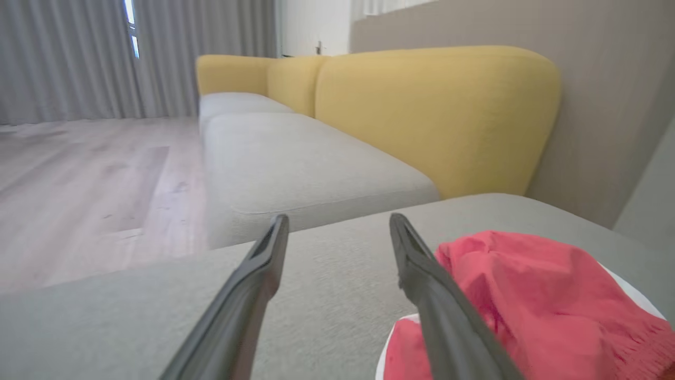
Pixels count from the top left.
The garment seen at (x=532, y=295) and the point at (x=485, y=197) sit about 0.38 m from each other.
As far as I can tell, the garment seen at (x=532, y=295) is 0.20 m from the camera.
Along the camera's viewing axis, the point at (x=176, y=95) is 2.89 m out.
